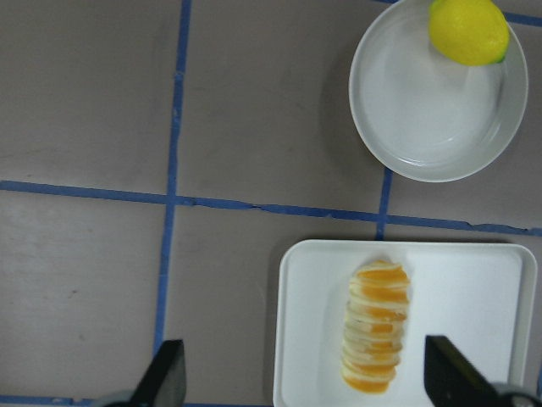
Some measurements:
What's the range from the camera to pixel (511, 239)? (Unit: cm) approx. 46.7 cm
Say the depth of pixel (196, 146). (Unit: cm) approx. 42.1 cm
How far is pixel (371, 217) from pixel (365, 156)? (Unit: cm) approx. 7.0 cm
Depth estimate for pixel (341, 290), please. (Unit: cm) approx. 45.4 cm
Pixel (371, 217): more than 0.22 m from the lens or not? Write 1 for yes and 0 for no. 1
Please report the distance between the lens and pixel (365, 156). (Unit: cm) approx. 43.9 cm
